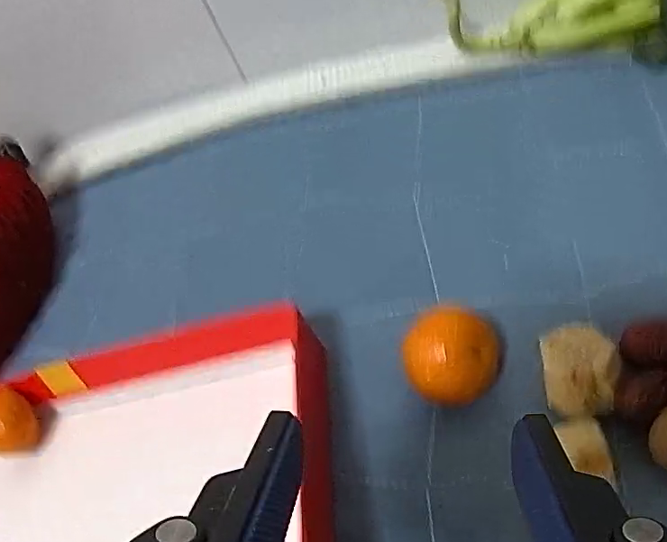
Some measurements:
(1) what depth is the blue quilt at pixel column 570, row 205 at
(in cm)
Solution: 23.0 centimeters
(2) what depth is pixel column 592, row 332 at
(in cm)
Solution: 17.9 centimeters
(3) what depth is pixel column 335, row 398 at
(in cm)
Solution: 21.5 centimeters
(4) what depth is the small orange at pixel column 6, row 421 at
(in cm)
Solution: 23.9 centimeters
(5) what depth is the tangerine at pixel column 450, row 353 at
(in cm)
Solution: 18.4 centimeters
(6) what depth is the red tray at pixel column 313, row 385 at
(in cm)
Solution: 20.3 centimeters
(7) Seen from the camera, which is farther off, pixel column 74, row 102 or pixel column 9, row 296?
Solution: pixel column 74, row 102
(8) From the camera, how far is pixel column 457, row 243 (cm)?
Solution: 23.9 centimeters
